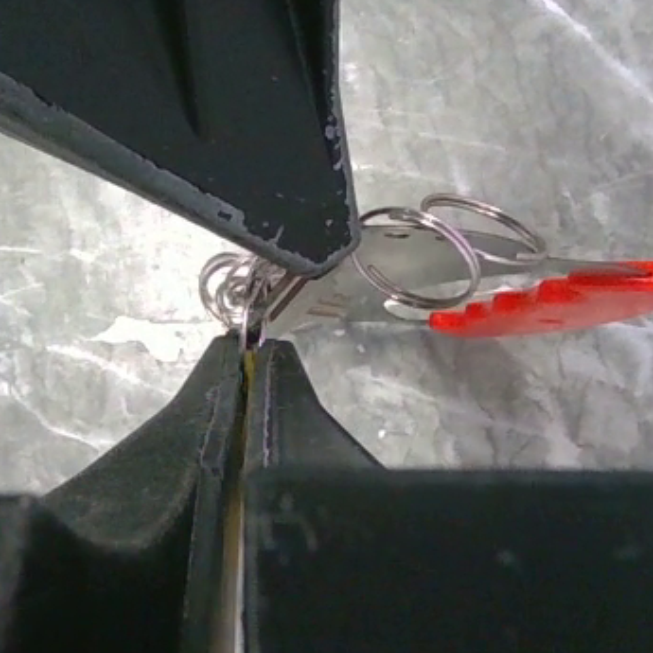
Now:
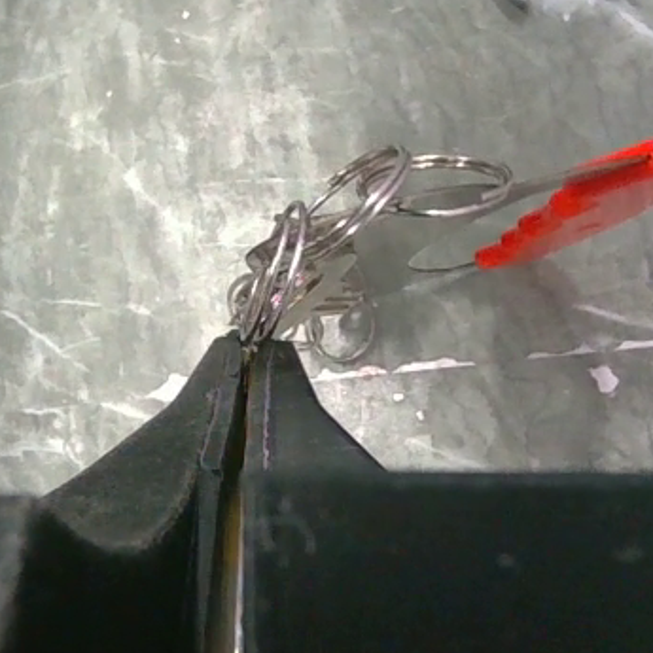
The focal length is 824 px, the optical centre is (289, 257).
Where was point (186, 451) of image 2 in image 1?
on the gripper
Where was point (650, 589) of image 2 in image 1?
on the gripper
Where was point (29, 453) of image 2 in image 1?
out of view
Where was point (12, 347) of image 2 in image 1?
out of view
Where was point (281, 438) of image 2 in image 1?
on the gripper
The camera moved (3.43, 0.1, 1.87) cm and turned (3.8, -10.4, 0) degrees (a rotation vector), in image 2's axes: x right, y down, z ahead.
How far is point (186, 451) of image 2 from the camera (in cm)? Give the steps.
Same point in image 1: it moves with the camera, so can't triangulate
Estimated depth ~ 9.2 cm
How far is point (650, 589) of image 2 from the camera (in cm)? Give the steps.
Same point in image 1: it moves with the camera, so can't triangulate
Estimated depth ~ 3.1 cm
